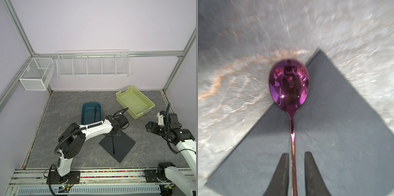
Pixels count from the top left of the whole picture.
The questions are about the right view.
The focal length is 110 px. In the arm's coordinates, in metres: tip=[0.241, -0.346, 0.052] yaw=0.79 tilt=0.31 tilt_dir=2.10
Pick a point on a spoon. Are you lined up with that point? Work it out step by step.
Spoon: at (289, 84)
Spot straight below the gripper: (290, 136)
Gap right in the picture ≈ -0.003 m
Gap up in the picture ≈ 0.059 m
Picture right, in the arm's axes = (cos(yaw), sin(yaw)) = (cos(0.79), sin(0.79)) = (0.704, 0.710)
Picture up, in the arm's axes = (-sin(yaw), cos(yaw)) = (-0.710, 0.704)
Move = gap right × picture right + gap up × picture up = -0.003 × (0.704, 0.710) + 0.059 × (-0.710, 0.704) = (-0.044, 0.039) m
Target = tip + move = (0.241, -0.346) + (-0.044, 0.039) = (0.197, -0.307) m
Length of the move = √((-0.044)² + 0.039²) = 0.059 m
Lined up (within 0.02 m)? 0.059 ≥ 0.02, so no
